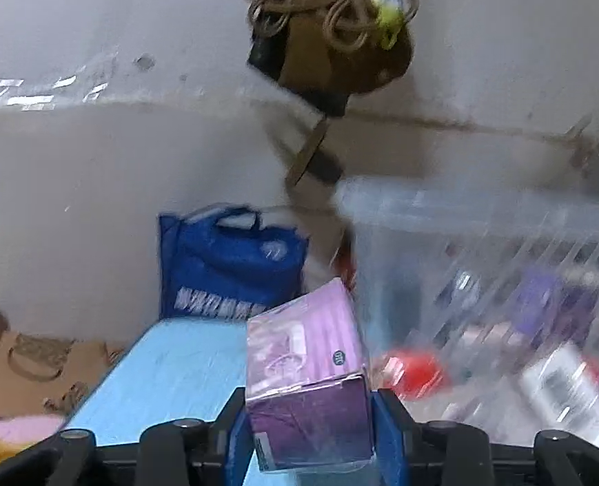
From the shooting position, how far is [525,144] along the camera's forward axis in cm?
119.0

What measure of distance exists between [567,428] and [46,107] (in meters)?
0.930

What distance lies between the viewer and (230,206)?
968 millimetres

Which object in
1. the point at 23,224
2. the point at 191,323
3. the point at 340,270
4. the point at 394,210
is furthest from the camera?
the point at 340,270

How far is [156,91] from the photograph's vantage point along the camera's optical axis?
906 millimetres

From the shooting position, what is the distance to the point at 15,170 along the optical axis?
84.1cm

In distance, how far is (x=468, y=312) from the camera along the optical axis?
0.277 metres

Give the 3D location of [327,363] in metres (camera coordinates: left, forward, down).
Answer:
(-0.008, 0.143, 0.034)

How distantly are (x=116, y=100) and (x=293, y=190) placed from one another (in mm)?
385

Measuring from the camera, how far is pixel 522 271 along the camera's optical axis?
0.881ft

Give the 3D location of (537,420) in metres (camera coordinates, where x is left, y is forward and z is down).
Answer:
(-0.114, 0.217, 0.083)

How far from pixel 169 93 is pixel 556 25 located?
3.305ft

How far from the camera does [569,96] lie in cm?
121.2

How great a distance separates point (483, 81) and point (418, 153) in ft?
0.845

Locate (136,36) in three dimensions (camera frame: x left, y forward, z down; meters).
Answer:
(0.303, 0.875, -0.389)

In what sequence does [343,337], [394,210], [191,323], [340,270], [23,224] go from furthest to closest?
[340,270]
[23,224]
[191,323]
[394,210]
[343,337]

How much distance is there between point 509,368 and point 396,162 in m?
0.844

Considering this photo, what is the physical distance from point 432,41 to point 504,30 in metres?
0.224

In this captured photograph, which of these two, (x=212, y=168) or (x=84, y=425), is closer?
(x=84, y=425)

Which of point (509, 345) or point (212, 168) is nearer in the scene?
point (509, 345)

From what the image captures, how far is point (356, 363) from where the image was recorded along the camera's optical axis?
0.140 meters

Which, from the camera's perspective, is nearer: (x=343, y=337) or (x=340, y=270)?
(x=343, y=337)

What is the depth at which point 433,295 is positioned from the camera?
274mm
